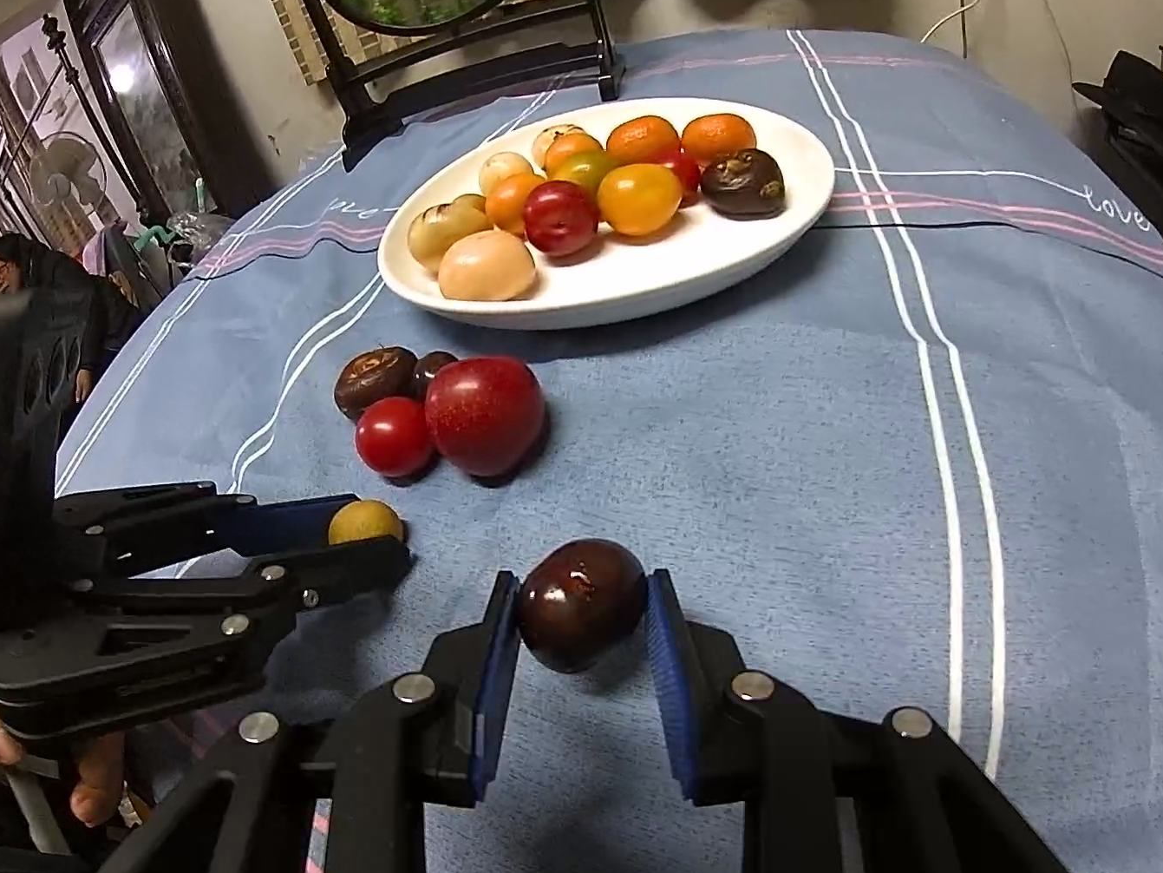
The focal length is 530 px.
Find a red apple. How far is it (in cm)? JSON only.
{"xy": [484, 407], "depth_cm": 17.0}
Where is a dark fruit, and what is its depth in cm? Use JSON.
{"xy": [584, 599], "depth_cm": 10.4}
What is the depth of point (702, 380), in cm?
19.3
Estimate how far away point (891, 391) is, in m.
0.165
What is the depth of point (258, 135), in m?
1.289
